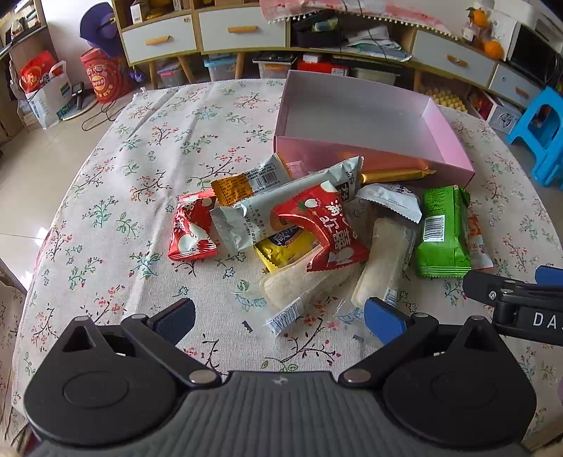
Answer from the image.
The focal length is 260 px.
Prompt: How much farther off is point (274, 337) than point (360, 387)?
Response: Roughly 144 mm.

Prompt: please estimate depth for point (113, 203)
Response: Roughly 276 mm.

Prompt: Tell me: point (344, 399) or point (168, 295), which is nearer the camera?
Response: Point (344, 399).

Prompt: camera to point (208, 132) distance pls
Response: Roughly 340 mm.

